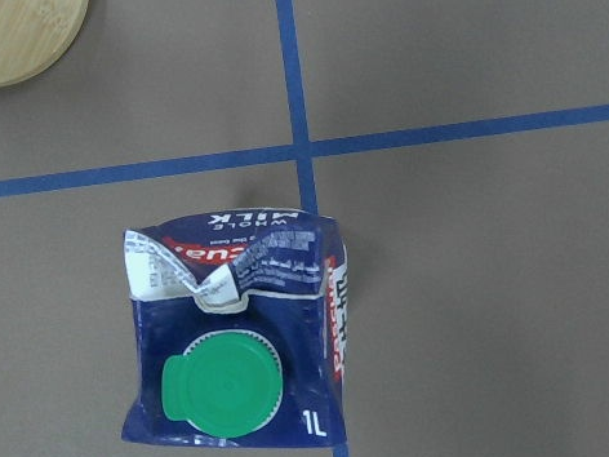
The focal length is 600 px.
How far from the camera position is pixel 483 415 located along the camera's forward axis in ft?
1.24

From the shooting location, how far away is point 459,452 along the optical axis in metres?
0.38

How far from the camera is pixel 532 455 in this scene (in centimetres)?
37.7

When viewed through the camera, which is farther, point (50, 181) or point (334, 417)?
point (50, 181)

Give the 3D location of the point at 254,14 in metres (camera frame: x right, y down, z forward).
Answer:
(-0.031, -0.134, 0.379)

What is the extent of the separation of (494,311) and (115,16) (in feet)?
1.00

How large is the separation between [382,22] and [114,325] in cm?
25.6

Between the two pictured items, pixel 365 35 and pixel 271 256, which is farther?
pixel 365 35

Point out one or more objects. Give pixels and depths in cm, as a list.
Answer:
- green cap (222, 390): 18.4 cm

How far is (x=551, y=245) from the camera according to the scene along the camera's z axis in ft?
1.23

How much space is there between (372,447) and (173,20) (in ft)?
0.98

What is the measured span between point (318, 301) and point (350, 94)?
0.22m

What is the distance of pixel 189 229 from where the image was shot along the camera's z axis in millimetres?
239

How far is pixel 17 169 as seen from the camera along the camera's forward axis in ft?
1.26

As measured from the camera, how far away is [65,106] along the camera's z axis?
383 millimetres

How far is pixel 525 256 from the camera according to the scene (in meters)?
0.38

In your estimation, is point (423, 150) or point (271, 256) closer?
point (271, 256)

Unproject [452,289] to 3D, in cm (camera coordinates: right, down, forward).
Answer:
(9.3, 3.9, 37.8)
